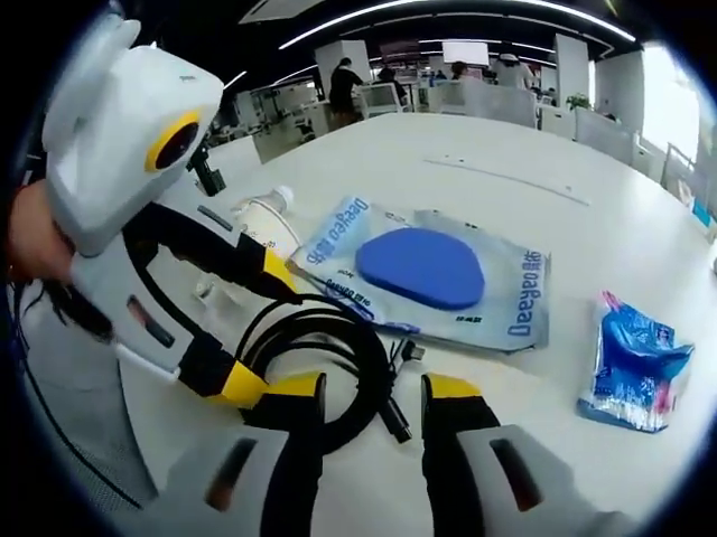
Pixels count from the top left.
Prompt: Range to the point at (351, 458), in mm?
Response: 105 millimetres

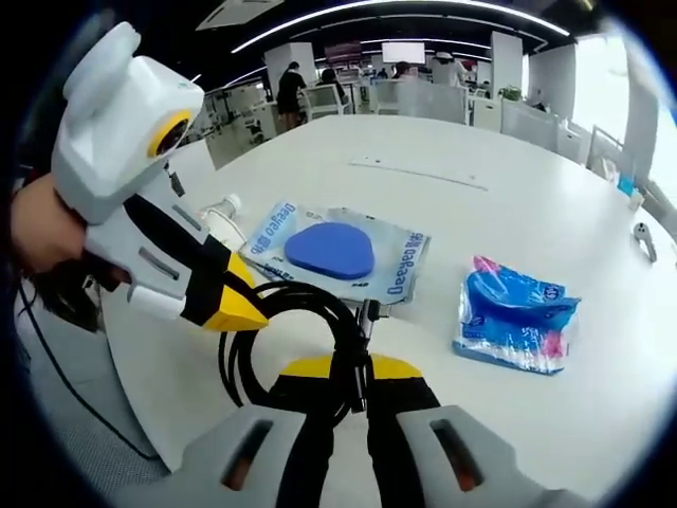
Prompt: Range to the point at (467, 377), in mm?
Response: 146 millimetres

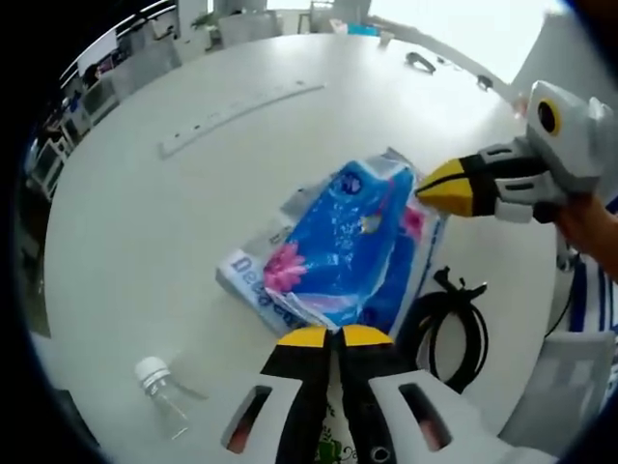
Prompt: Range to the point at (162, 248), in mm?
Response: 151 millimetres

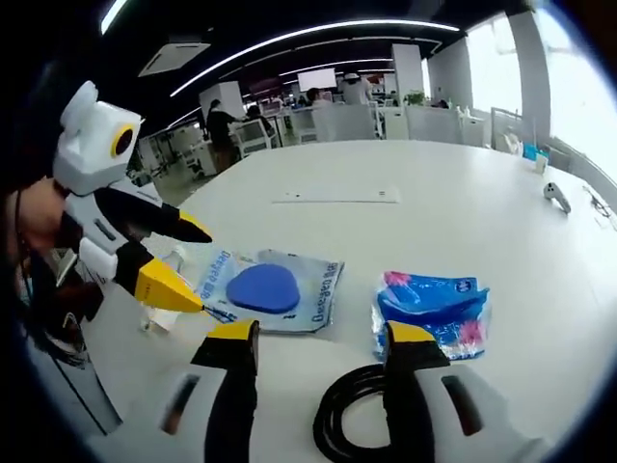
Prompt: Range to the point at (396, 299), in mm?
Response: 201 millimetres

